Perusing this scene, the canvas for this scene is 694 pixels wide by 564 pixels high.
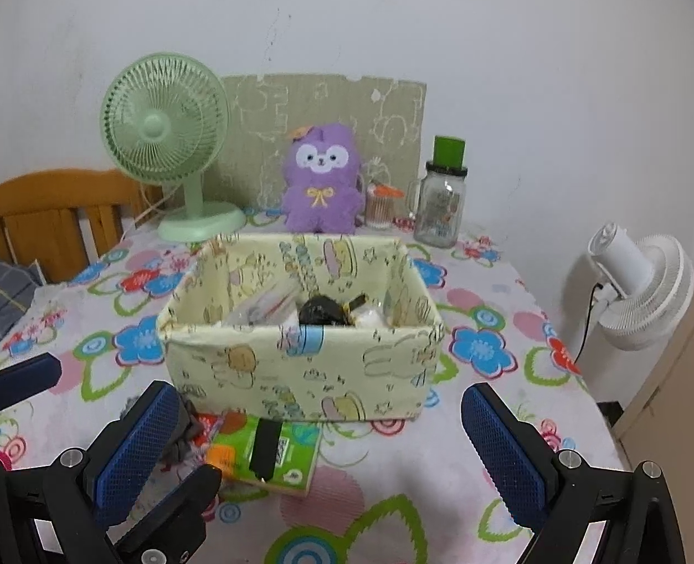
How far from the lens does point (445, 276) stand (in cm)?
49.4

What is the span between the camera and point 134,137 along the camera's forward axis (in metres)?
0.407

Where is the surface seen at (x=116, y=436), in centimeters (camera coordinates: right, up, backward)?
(-6.2, -4.3, -7.1)

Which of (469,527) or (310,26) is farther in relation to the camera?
(310,26)

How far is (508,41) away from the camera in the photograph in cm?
50.5

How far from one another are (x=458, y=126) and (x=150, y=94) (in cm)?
55.6

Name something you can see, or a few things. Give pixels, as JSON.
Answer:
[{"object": "clear packet", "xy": [262, 307]}]

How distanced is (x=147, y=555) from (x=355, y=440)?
8.19 inches

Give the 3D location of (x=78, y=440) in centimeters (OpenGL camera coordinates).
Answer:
(-22.7, -13.7, -20.1)

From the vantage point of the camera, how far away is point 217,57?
1.777 feet

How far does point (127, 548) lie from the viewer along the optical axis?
2.21 inches

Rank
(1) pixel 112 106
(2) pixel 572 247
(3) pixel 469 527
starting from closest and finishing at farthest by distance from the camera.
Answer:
(3) pixel 469 527, (1) pixel 112 106, (2) pixel 572 247

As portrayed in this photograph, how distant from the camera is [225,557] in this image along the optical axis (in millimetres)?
154

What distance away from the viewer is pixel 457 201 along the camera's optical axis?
1.780 ft

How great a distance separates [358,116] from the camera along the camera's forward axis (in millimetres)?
609

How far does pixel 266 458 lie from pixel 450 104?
658 millimetres

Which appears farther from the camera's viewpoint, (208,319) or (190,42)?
(190,42)

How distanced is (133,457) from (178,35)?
768mm
